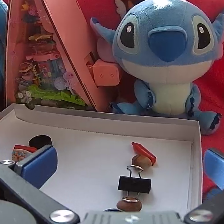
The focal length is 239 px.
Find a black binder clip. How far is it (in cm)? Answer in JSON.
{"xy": [134, 185], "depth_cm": 22.9}
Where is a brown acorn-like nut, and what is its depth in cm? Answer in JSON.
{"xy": [141, 161], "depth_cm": 26.4}
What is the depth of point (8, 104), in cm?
36.6
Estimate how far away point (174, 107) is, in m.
0.32
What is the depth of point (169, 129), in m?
0.31
